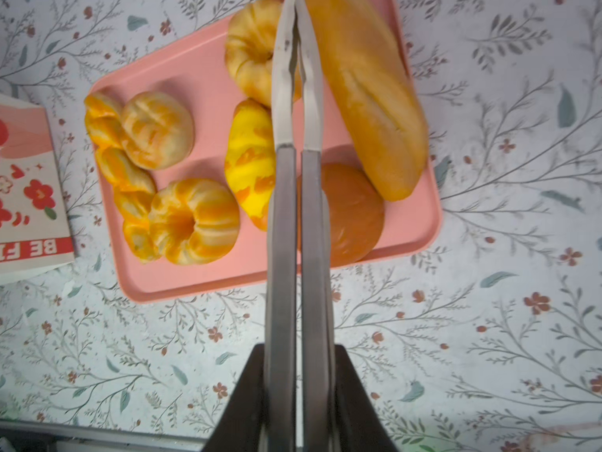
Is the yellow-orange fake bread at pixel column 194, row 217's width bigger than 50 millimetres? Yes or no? yes
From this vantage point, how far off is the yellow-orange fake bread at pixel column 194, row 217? Maybe 10.5 inches.
